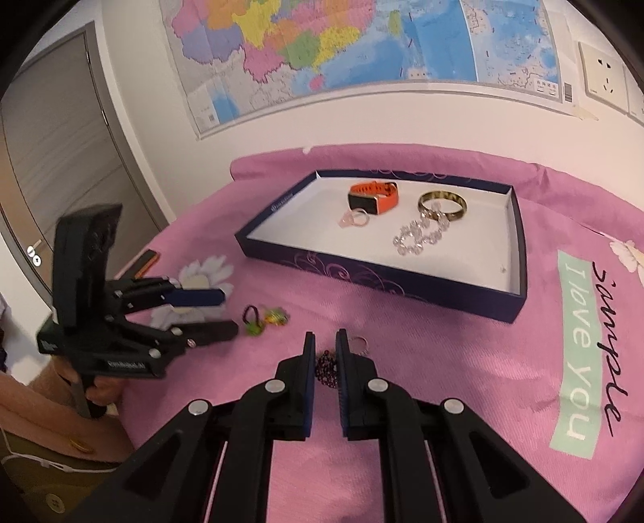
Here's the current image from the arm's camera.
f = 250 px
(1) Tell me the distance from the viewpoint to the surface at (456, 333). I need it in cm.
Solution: It's roughly 15.8 cm from the lens.
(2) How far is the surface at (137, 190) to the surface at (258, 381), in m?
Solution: Roughly 1.463 m.
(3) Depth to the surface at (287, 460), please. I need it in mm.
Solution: Approximately 123 mm.
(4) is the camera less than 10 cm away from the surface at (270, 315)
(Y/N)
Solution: N
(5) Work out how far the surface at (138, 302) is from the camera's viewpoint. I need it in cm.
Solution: Somewhere near 18.0 cm.
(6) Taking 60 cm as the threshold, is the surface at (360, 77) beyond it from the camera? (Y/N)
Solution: N
